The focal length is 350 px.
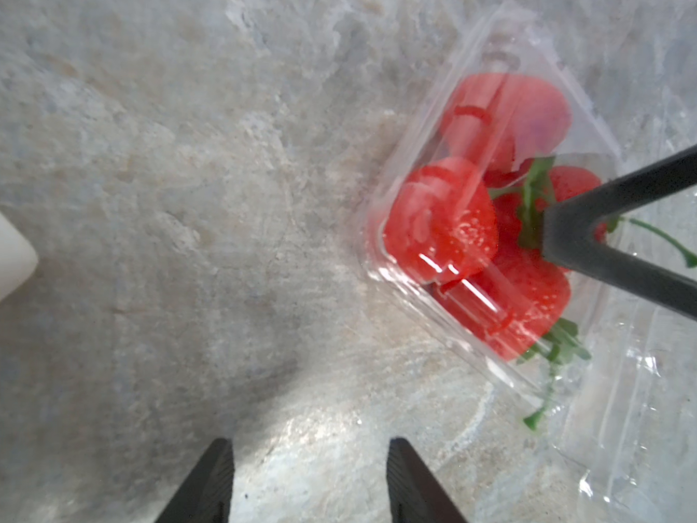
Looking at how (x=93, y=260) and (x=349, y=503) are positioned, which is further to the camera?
(x=349, y=503)

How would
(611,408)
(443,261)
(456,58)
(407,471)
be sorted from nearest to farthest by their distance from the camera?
(407,471) < (443,261) < (456,58) < (611,408)

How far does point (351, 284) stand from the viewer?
13.2cm

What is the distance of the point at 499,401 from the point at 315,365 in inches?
3.80

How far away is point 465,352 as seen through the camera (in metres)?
0.160

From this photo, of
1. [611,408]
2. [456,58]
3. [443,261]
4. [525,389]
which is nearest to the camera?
[443,261]

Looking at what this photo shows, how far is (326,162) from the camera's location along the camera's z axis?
4.97 inches

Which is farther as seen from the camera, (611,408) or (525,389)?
(611,408)

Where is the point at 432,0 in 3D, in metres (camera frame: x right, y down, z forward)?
(0.034, -0.102, 0.147)

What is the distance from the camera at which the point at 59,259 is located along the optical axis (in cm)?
8.8

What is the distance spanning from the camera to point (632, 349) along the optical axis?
22.2 cm

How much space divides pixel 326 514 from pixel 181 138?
0.438ft

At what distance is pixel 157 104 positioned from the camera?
0.325 ft

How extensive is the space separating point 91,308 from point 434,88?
14.7cm

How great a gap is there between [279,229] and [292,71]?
52 millimetres

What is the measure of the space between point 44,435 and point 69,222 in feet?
0.182

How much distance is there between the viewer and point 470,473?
16.4 centimetres

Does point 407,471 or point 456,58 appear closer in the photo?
point 407,471

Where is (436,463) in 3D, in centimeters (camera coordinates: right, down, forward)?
(3.6, 8.0, 15.4)

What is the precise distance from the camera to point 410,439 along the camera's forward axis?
147mm

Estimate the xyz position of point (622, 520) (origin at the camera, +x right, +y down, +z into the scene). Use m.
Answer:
(0.156, 0.139, 0.221)

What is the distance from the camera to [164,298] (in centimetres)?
10.2

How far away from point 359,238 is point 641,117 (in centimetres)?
20.1
